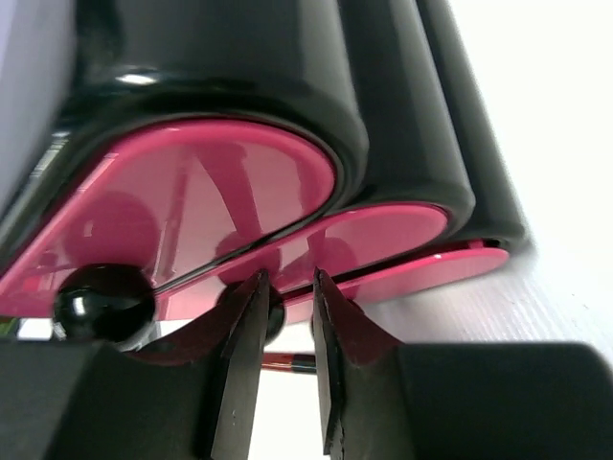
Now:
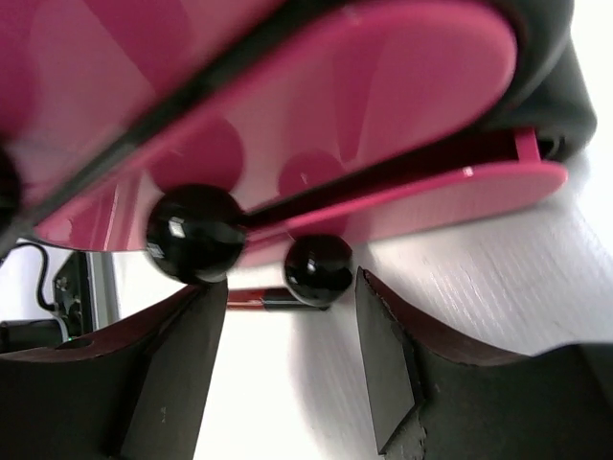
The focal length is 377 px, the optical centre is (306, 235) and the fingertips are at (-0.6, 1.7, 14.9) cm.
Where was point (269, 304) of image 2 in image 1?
[296, 367]
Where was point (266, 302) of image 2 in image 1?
[294, 366]
